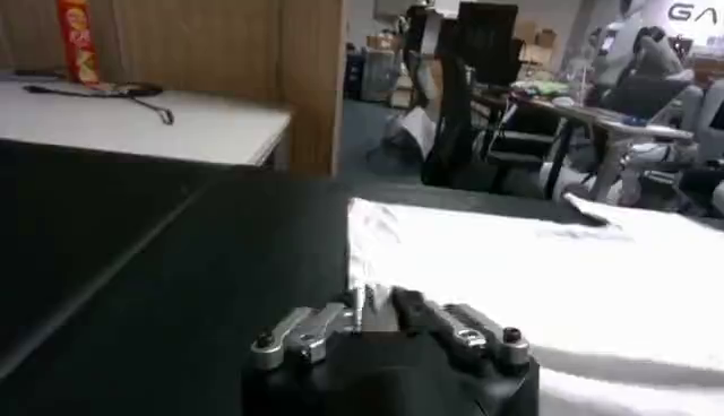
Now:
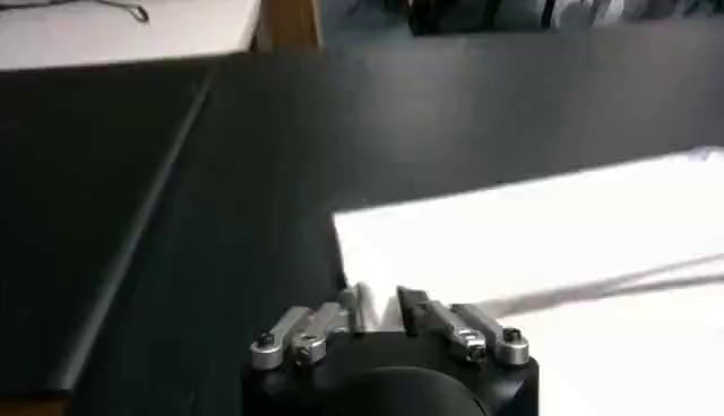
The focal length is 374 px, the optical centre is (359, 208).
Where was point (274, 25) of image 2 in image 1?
[294, 152]
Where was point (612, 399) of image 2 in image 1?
out of view
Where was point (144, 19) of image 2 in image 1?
[169, 122]
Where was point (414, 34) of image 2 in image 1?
[424, 183]
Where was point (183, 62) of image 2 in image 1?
[188, 165]
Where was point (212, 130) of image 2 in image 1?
[185, 238]
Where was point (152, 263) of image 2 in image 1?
[5, 415]
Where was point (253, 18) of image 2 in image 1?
[274, 141]
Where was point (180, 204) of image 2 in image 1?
[102, 323]
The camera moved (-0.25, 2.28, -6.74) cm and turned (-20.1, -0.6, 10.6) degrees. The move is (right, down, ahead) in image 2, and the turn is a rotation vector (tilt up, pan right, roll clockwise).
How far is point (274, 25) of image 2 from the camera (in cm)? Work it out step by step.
Match in image 1: (294, 152)
Lens distortion: small
With the camera's turn undone = (294, 152) rotated by (20.1, 0.6, -10.6) degrees = (267, 20)
Shift in x = 267 - 274 = -7 px, too small to triangulate
Depth by eye ~ 112.9 cm
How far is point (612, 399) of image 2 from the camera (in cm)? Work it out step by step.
Match in image 1: out of view, so can't triangulate
Depth by eye ~ 19.1 cm
